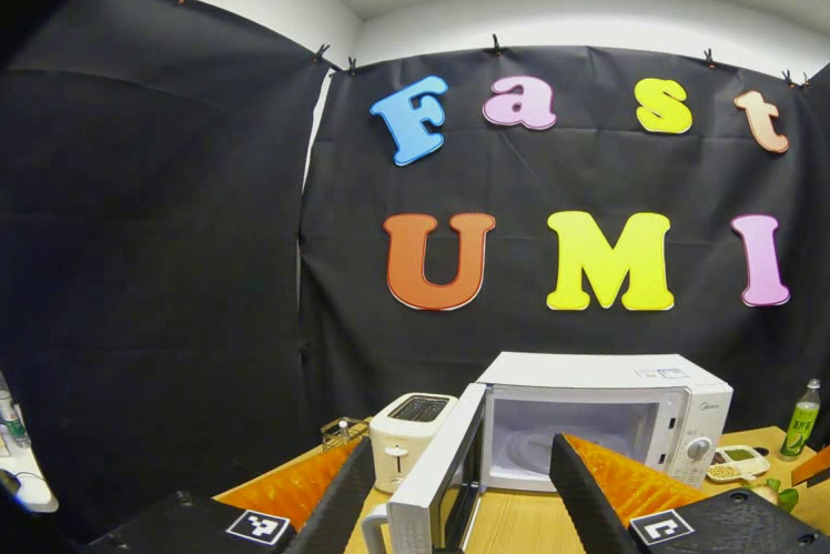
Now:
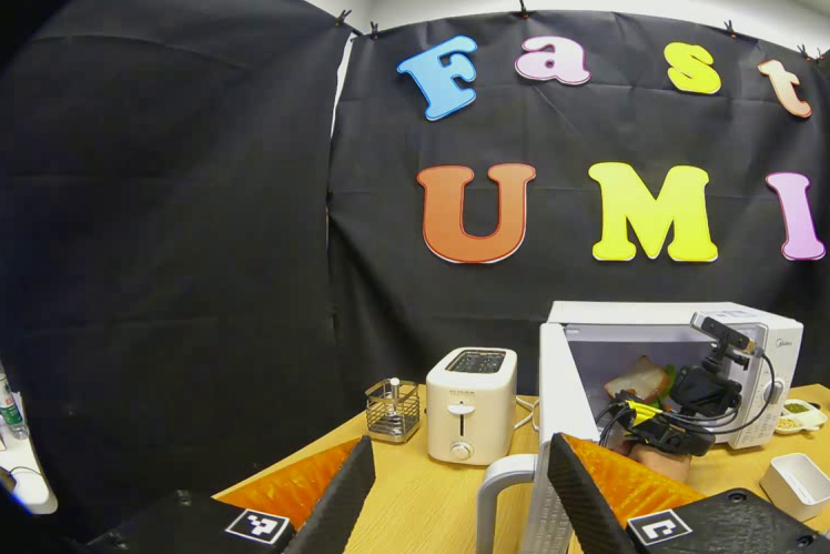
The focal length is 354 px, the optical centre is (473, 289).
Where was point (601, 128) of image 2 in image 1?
[564, 174]
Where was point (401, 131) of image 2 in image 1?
[371, 175]
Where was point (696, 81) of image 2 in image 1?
[665, 120]
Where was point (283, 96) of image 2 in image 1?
[259, 139]
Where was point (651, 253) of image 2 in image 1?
[605, 303]
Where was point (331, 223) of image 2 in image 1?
[302, 265]
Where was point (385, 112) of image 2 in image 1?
[357, 155]
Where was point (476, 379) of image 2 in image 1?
[412, 426]
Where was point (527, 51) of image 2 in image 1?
[496, 93]
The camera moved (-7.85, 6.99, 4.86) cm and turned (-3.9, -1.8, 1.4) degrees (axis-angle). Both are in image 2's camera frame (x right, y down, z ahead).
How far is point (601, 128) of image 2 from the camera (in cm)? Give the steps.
Match in image 1: (564, 174)
Lens distortion: too large to triangulate
Depth by eye ≈ 81.1 cm
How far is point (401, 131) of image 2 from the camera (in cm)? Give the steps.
Match in image 1: (371, 175)
Lens distortion: too large to triangulate
Depth by eye ≈ 90.4 cm
